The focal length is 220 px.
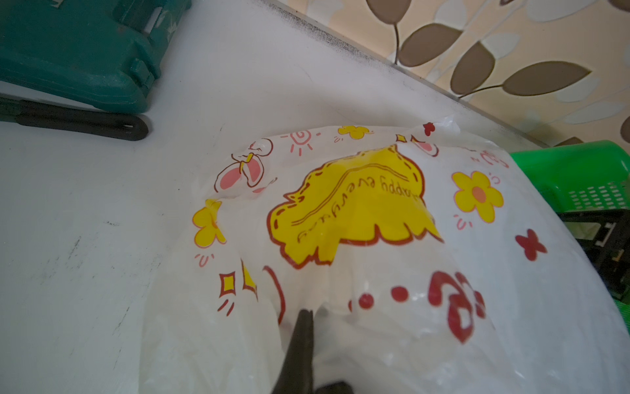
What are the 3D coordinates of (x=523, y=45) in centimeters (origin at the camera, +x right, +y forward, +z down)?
(34.8, 36.4, -23.5)

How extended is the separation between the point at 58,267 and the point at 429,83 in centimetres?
59.9

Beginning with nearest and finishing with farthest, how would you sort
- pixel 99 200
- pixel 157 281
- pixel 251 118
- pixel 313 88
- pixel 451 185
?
pixel 451 185 < pixel 157 281 < pixel 99 200 < pixel 251 118 < pixel 313 88

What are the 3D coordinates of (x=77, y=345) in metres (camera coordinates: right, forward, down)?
(-0.209, 0.193, 0.123)

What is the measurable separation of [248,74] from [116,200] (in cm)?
22.0

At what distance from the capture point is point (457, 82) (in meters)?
0.44

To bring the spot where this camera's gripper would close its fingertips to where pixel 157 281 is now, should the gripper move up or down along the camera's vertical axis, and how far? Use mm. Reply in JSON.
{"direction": "down", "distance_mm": 21}

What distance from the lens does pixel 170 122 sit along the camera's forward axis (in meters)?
0.27

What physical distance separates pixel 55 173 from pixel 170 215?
0.371 ft

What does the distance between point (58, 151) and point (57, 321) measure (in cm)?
15.5

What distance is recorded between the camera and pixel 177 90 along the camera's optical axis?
279mm

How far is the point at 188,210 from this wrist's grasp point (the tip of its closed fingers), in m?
0.21

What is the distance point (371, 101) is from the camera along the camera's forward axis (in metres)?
0.38

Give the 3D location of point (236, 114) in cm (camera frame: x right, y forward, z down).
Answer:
(-10.5, 29.5, -10.3)

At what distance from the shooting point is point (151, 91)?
0.27 m

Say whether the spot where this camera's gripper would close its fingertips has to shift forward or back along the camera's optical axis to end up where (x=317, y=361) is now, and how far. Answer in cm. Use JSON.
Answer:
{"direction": "back", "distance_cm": 2.5}

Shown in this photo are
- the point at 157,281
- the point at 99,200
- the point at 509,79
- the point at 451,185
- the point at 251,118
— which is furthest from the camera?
the point at 509,79

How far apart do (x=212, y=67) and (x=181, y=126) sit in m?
0.09

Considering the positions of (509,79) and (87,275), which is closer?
(87,275)

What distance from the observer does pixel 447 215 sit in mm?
153

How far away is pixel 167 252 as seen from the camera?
23.1 cm

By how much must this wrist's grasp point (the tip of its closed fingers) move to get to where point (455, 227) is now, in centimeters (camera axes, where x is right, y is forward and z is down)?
(9.8, 5.7, -3.0)

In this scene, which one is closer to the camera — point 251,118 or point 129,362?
point 129,362

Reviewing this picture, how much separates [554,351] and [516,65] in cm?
45.7

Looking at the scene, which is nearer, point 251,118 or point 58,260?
point 58,260

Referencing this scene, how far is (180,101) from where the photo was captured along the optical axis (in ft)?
0.91

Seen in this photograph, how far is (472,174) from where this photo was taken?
0.17m
